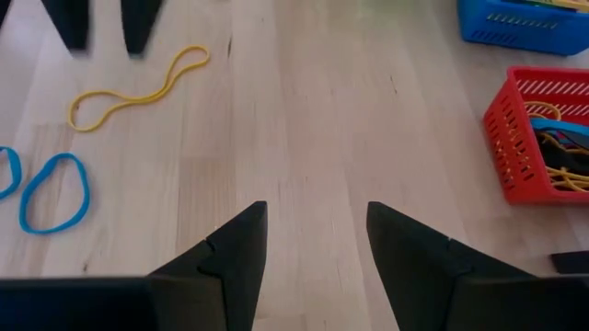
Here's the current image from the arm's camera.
Should someone behind the camera, looking the same way, grab the blue basket at <545, 28> with their left or right hand to avoid reaching across their body? Format: JSON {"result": "right"}
If the red basket at <557, 86> slid sideways at a constant speed, which way, left or right, would get it out of the photo later? Format: JSON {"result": "left"}
